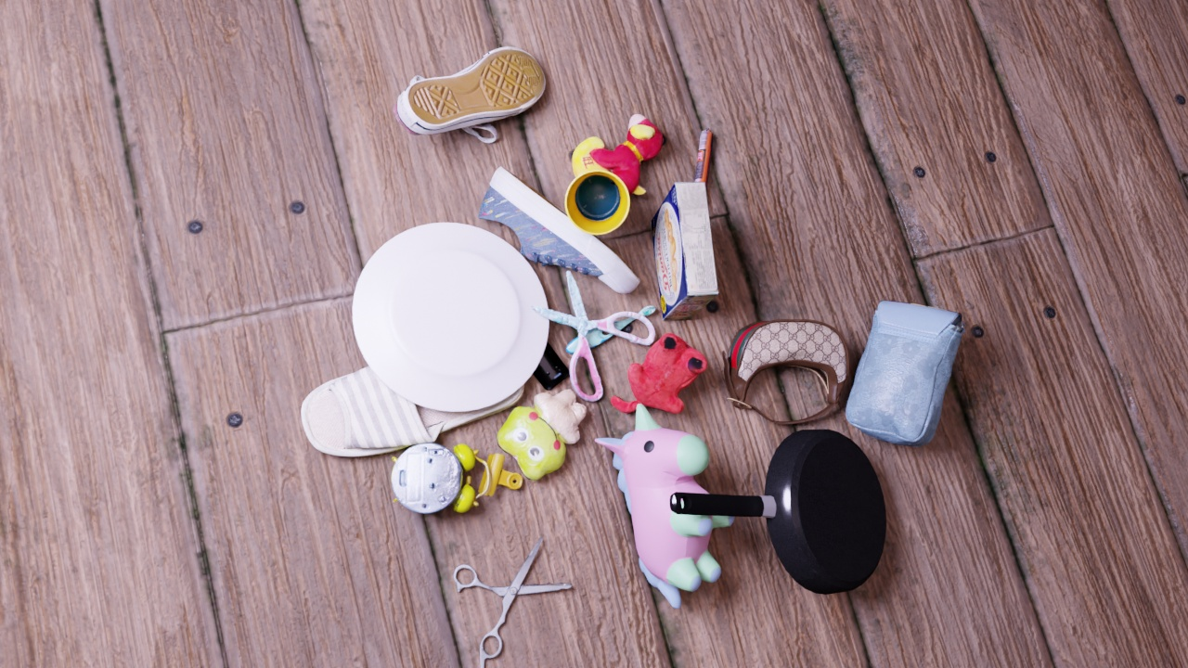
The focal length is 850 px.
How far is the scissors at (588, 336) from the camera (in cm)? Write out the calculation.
Edges: (654, 308), (574, 393)
True size parallel to the image plane ≈ 15.0 cm
Size in the image = √((654 − 574)² + (393 − 308)²) = 117 px
Distance = focal length × true size ÷ size in the image = 850 × 15.0 ÷ 117 = 109.0 cm
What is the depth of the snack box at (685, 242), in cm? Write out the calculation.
Edges: (676, 182), (692, 315)
True size parallel to the image plane ≈ 17.2 cm
Size in the image = √((692 − 676)² + (315 − 182)²) = 134 px
Distance = focal length × true size ÷ size in the image = 850 × 17.2 ÷ 134 = 109.1 cm
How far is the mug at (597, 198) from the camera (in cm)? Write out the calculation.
Edges: (597, 169), (597, 235)
True size parallel to the image plane ≈ 8.4 cm
Size in the image = 235 − 169 = 66 px
Distance = focal length × true size ÷ size in the image = 850 × 8.4 ÷ 66 = 108.2 cm
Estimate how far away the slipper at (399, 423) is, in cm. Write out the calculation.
Edges: (301, 403), (515, 403)
True size parallel to the image plane ≈ 26.1 cm
Size in the image = 515 − 301 = 214 px
Distance = focal length × true size ÷ size in the image = 850 × 26.1 ÷ 214 = 103.7 cm
